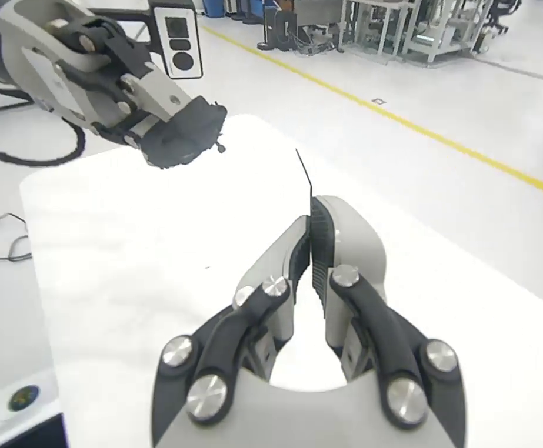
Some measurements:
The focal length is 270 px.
> the depth at the spot at pixel (33, 328)?
about 1.23 metres
> So how far is the spot at pixel (467, 65) from the spot at pixel (10, 422)?
about 4.76 metres
> What depth would a depth sensor at the camera report for the spot at pixel (324, 70)?
about 3.11 metres
> Looking at this photo, would you say the spot at pixel (386, 165) is nearer to the camera than the spot at pixel (359, 2)? Return a boolean.
true
> Check which of the spot at pixel (357, 19) and the spot at pixel (10, 422) is farther from the camera.
the spot at pixel (357, 19)
> The spot at pixel (467, 65) is less than 1 metre from camera, true? Return a boolean.
false
> Say how far the spot at pixel (324, 70) is from the spot at pixel (386, 165).
about 2.00 metres
> Measure the spot at pixel (33, 328) to the spot at pixel (357, 19), straight line.
about 4.56 metres
